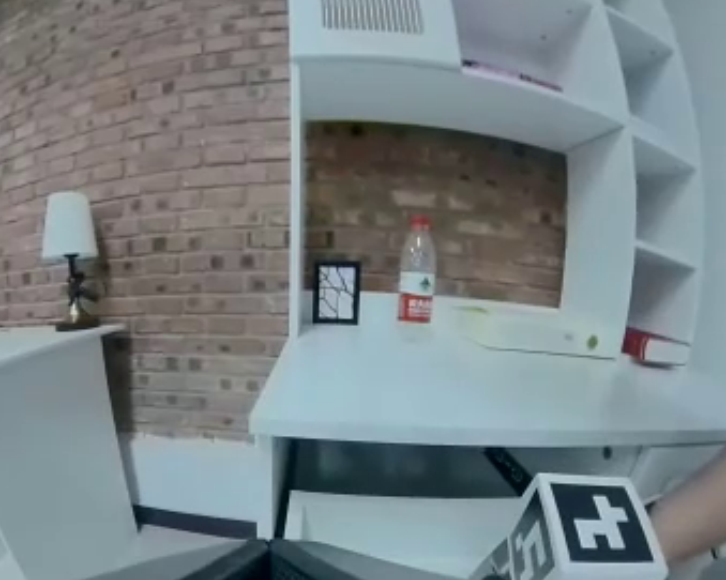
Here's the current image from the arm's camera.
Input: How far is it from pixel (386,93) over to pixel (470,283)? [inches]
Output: 20.4 in
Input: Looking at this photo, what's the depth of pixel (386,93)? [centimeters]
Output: 70.1 cm
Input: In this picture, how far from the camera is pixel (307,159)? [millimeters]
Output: 867 mm
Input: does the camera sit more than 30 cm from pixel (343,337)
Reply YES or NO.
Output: YES
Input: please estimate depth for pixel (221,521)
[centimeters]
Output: 82.3 cm
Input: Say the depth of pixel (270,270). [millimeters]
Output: 865 mm
